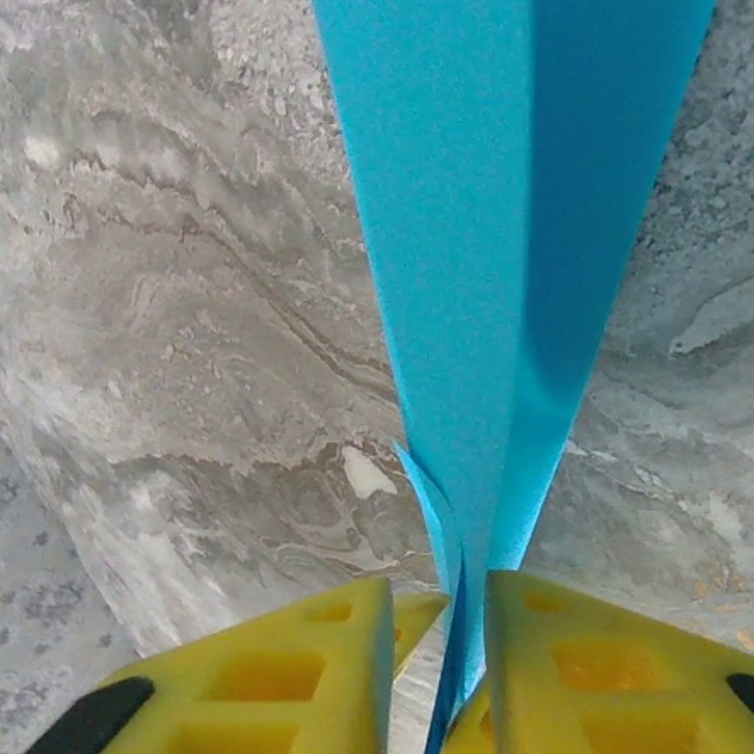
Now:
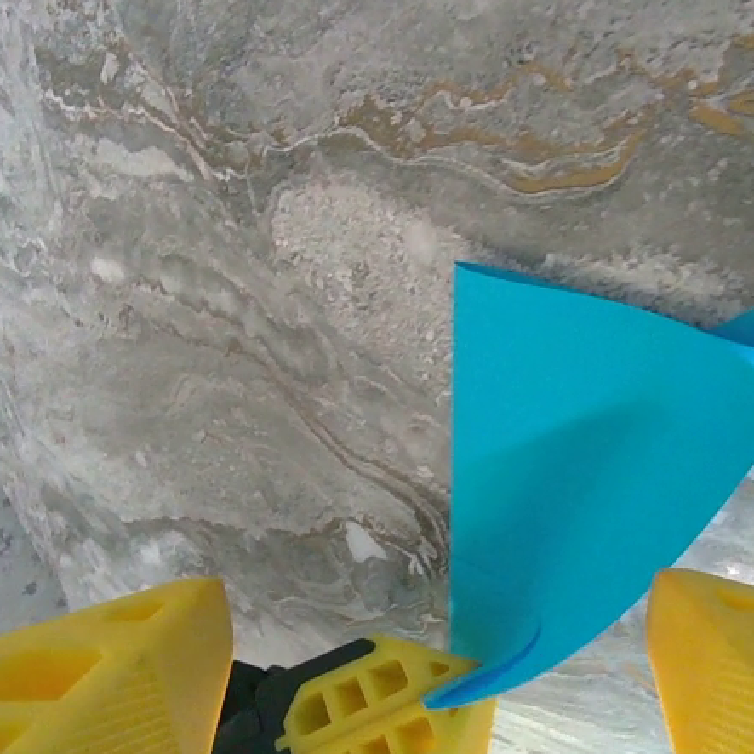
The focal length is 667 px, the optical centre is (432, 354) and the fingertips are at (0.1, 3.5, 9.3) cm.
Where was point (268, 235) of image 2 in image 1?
[207, 48]
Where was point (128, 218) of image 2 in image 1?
[49, 71]
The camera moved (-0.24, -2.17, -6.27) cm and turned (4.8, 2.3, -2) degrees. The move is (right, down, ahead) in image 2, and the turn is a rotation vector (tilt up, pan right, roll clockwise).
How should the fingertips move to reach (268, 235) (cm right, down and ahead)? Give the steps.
Same point in image 1: (207, 48)
Lens distortion: small
Corrected for the turn = (207, 48) rotated by (-4.8, -2.3, 2) degrees = (195, 102)
Shift in y = 102 - 235 = -133 px
Pixels from centre = 102 - 354 = -252 px
Depth = (focal length * move down - pixels from centre * move ahead) / shift = (667 * (-2.17) - (-252) * (-6.27)) / (-133) = (-1447.39 - 1580.04) / (-133) = -3027.43 / (-133) = 22.8 cm
Right of the camera = (x - centre x) * depth / focal length = (268 - 432) * 22.8 / 667 = -5.6 cm
Down from the camera = (y - centre y) * depth / focal length = (235 - 354) * 22.8 / 667 = -4.1 cm
Offset = (right, down, depth) - fingertips = (-5.6, -4.1, 22.8) - (0.1, 3.5, 9.3) = (-5.7, -7.6, 13.5) cm
Would the fingertips close on that exact spot? no
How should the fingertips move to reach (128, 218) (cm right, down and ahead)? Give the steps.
Same point in image 1: (49, 71)
Lens distortion: small
Corrected for the turn = (49, 71) rotated by (-4.8, -2.3, 2) degrees = (35, 116)
Shift in y = 116 - 218 = -102 px
Pixels from centre = 116 - 354 = -238 px
Depth = (focal length * move down - pixels from centre * move ahead) / shift = (667 * (-2.17) - (-238) * (-6.27)) / (-102) = (-1447.39 - 1492.26) / (-102) = -2939.65 / (-102) = 28.8 cm
Right of the camera: about -13.3 cm
Down from the camera: about -5.9 cm
Offset = (right, down, depth) - fingertips = (-13.3, -5.9, 28.8) - (0.1, 3.5, 9.3) = (-13.4, -9.4, 19.5) cm
Would the fingertips close on that exact spot? no
